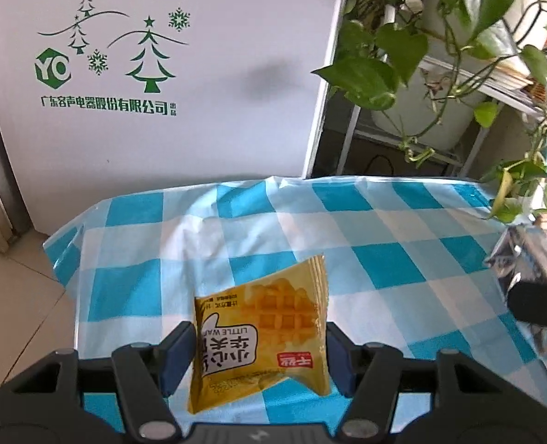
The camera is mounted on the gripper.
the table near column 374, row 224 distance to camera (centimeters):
34.6
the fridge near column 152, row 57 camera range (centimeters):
32.5
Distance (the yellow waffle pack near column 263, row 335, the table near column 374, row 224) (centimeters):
23.6
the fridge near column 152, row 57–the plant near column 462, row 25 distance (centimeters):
30.3
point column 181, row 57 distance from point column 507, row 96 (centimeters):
35.4
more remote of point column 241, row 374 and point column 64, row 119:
point column 64, row 119
